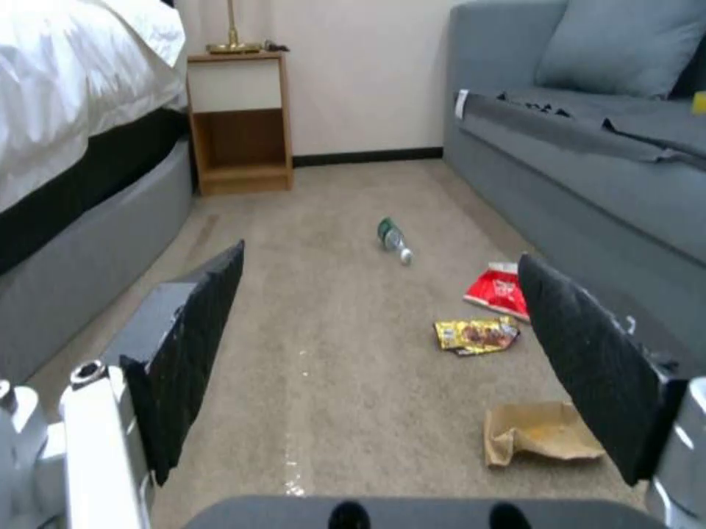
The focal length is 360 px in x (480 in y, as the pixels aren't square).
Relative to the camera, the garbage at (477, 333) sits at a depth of 797 millimetres.
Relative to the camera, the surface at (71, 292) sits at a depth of 810 millimetres.
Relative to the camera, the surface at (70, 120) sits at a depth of 732 millimetres.
